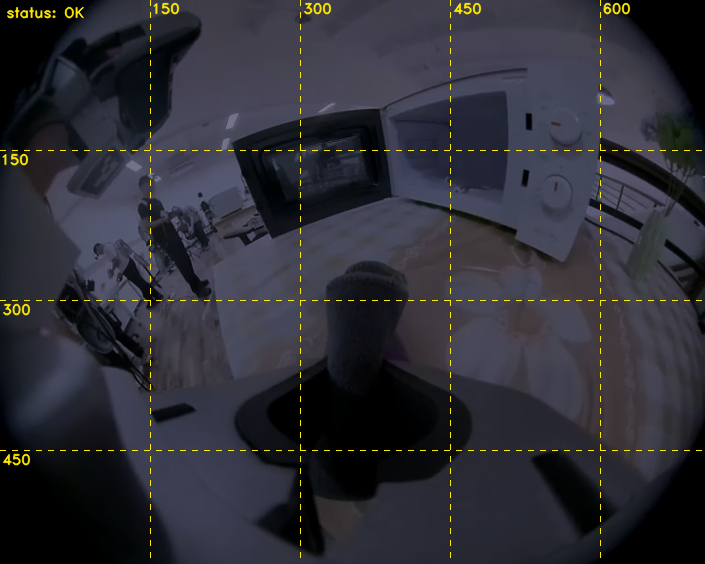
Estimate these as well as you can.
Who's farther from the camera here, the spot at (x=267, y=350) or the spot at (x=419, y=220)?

spot at (x=419, y=220)

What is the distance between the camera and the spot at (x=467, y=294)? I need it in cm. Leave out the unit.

14.9

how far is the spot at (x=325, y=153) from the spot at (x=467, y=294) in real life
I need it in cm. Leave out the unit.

39.6

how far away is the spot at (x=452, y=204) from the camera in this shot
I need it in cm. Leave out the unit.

29.7

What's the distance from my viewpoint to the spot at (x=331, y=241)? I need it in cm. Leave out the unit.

30.5

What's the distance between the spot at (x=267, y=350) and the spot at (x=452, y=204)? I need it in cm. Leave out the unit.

39.7

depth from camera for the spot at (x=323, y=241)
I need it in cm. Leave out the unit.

31.2

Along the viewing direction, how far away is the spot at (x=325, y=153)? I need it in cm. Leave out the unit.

32.9

